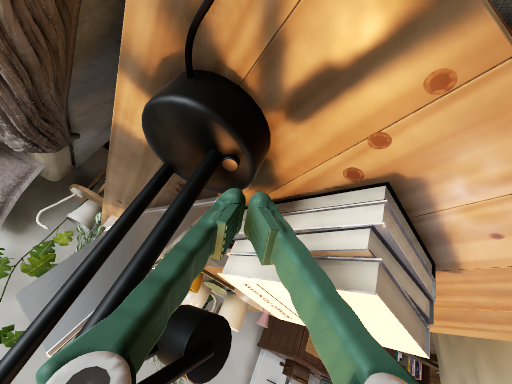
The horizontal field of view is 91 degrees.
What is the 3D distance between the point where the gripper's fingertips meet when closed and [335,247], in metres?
0.089

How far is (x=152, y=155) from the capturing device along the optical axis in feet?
1.107

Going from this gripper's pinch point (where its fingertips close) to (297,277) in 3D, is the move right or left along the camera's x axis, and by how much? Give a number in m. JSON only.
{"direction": "right", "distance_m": 0.027}

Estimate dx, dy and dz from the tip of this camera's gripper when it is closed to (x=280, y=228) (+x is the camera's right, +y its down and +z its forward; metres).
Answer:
(0.021, 0.007, -0.038)

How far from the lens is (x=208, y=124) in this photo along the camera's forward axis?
0.184m

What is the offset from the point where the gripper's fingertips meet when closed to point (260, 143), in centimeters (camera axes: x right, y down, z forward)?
(1.2, -5.4, 3.6)

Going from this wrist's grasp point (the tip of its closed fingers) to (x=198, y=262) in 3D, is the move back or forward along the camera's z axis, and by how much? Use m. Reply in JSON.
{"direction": "back", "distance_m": 0.058}

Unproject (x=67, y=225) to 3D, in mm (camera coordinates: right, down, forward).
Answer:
(-1214, 216, 1626)

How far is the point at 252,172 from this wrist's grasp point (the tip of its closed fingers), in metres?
0.049

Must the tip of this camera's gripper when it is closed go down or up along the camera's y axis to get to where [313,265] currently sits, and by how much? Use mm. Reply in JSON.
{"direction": "down", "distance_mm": 21}

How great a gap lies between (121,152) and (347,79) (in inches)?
12.74

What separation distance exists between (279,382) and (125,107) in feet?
7.419

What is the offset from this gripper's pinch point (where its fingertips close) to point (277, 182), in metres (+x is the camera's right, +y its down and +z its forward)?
(0.031, -0.023, 0.102)

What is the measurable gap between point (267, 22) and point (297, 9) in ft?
0.067

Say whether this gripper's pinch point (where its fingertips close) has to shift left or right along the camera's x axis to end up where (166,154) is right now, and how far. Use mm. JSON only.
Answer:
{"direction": "left", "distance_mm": 71}

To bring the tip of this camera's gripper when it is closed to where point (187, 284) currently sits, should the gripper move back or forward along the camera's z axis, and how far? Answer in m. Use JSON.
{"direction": "back", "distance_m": 0.068}

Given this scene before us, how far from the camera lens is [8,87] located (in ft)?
2.470

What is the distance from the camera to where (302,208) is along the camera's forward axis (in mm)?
272

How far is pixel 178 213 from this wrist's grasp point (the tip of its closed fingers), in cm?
4.4

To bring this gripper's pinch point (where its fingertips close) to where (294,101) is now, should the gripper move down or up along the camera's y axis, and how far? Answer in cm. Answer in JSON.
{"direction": "up", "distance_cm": 8.2}
